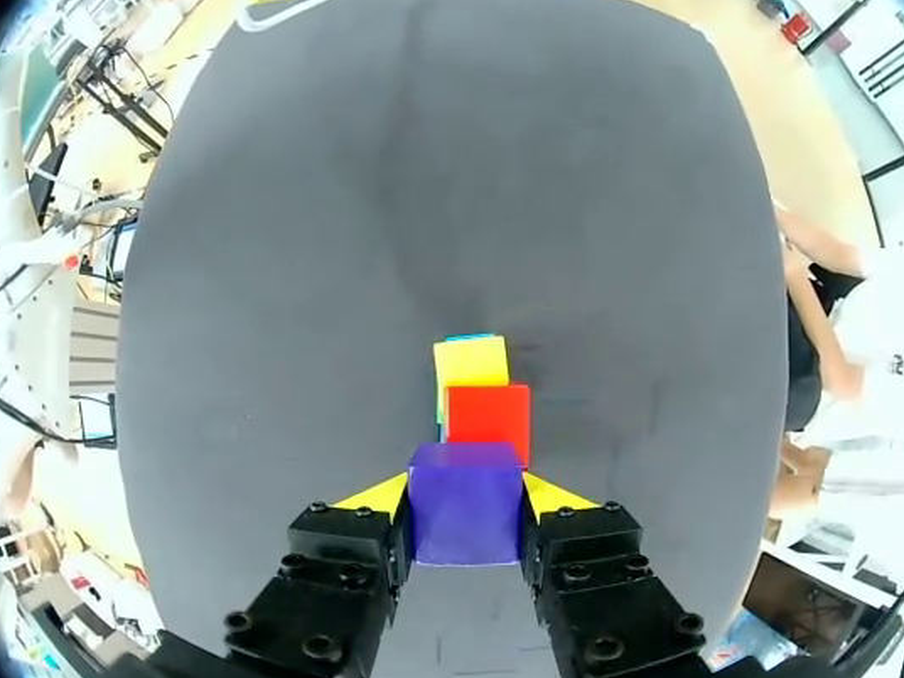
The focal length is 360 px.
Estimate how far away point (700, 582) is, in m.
0.239
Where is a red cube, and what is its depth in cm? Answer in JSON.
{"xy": [484, 412], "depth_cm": 12.2}
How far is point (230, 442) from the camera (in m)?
0.223
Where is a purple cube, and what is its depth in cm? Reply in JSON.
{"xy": [464, 486], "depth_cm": 8.6}
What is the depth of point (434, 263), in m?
0.239
